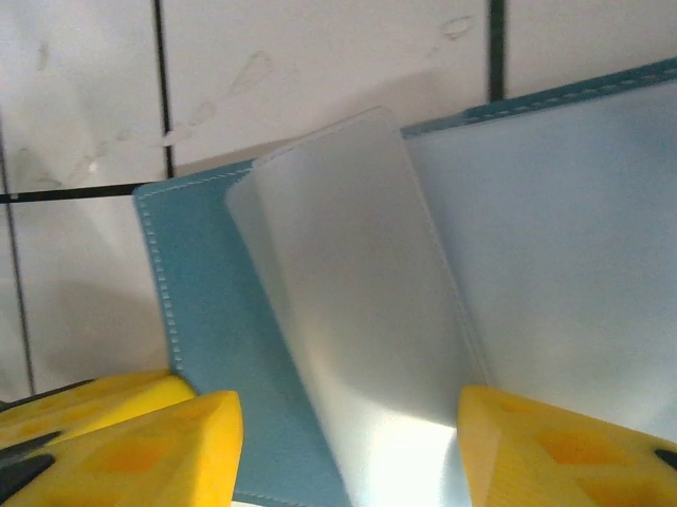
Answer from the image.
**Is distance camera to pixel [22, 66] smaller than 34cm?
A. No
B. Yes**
B. Yes

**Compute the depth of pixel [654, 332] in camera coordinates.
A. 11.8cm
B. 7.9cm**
B. 7.9cm

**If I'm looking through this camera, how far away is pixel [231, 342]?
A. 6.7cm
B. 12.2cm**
B. 12.2cm

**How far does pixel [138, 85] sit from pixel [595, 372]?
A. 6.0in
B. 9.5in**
A. 6.0in

